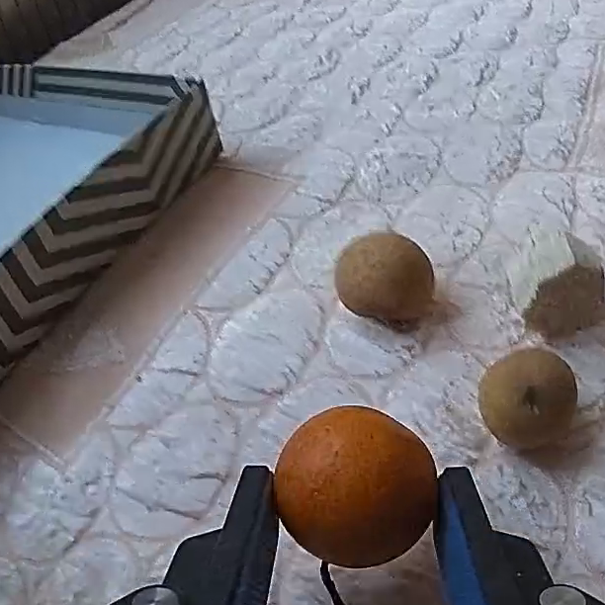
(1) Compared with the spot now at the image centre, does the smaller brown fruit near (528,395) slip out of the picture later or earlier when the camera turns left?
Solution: Earlier.
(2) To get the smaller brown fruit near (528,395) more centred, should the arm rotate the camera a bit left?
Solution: No.
